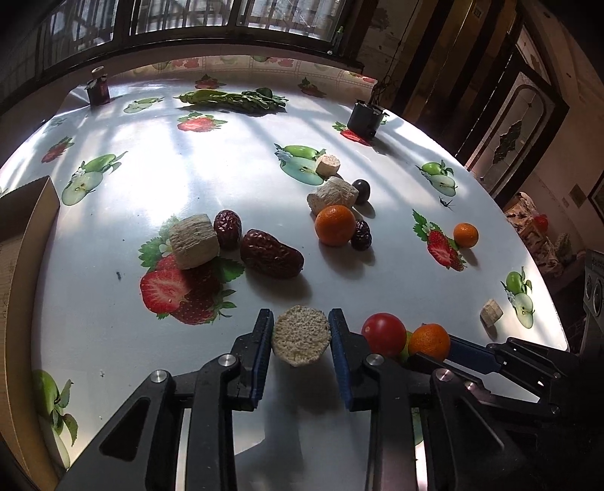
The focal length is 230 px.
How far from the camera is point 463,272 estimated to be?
0.723 feet

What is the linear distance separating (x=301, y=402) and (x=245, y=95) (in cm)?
42.3

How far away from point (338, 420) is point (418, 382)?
0.072m

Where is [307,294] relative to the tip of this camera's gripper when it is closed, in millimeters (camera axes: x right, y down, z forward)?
(4, -7, 29)

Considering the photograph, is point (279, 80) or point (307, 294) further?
point (279, 80)

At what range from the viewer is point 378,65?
0.997 metres

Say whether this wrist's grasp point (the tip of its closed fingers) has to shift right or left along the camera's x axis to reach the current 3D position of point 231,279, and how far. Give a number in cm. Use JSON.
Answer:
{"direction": "left", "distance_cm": 4.7}

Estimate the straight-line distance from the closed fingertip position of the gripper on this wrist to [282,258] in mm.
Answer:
38

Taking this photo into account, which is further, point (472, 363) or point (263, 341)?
point (472, 363)

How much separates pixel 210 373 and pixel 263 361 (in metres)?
0.023

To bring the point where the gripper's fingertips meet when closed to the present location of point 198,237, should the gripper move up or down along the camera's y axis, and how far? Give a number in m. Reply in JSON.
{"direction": "up", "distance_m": 0.045}

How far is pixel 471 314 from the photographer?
0.186 metres

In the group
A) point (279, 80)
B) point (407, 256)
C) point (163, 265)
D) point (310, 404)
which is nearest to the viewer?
point (310, 404)

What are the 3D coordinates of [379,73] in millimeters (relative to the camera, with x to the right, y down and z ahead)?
(479, -1108, 1037)

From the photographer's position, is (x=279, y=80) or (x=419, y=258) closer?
(x=419, y=258)

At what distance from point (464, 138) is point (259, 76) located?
2.255 m

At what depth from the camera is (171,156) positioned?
0.703ft

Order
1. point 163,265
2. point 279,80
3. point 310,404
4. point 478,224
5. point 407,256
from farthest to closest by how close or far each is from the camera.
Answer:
point 279,80 > point 478,224 > point 407,256 > point 163,265 > point 310,404

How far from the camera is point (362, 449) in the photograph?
0.101 metres

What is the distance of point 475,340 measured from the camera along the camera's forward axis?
0.549 feet

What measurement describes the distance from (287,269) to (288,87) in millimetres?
546

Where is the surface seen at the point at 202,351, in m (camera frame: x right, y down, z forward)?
(-0.057, 0.056, 0.118)

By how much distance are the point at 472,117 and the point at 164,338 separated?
258.3 centimetres

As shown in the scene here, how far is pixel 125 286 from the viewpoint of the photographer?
12.4 centimetres

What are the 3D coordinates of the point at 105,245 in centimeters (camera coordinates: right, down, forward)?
(-15.4, -0.7, 13.5)

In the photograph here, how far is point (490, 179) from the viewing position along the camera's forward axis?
176.7 centimetres

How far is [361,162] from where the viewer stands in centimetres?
30.3
